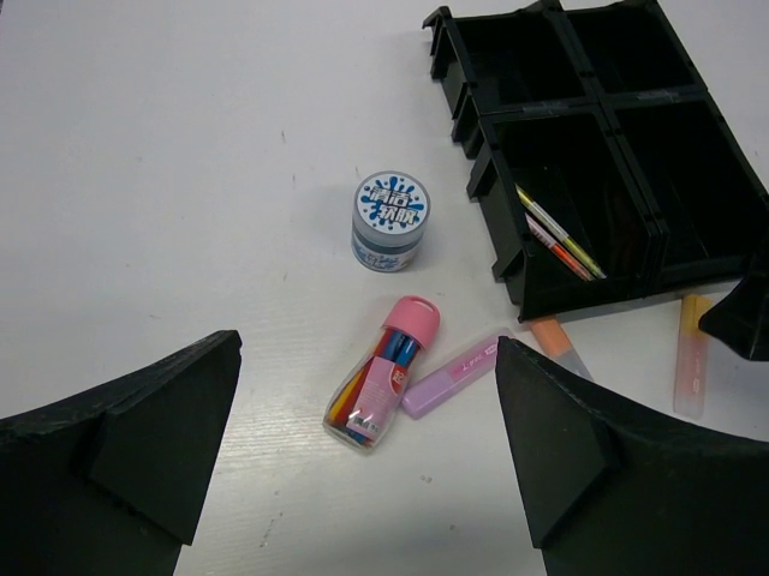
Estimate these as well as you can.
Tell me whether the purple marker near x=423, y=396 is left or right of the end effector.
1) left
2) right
2
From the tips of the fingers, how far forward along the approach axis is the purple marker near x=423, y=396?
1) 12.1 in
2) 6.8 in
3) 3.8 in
3
